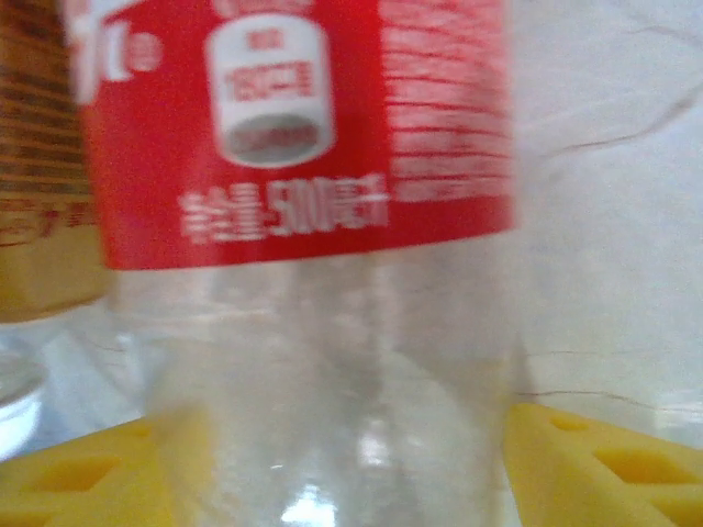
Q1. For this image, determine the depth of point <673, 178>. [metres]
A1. 0.080

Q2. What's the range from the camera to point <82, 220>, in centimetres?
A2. 9.0

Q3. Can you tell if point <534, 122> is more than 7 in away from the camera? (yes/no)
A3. No

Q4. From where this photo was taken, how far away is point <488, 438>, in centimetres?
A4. 9.7

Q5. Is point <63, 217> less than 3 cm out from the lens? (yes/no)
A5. No

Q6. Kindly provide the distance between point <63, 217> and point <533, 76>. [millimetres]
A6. 98

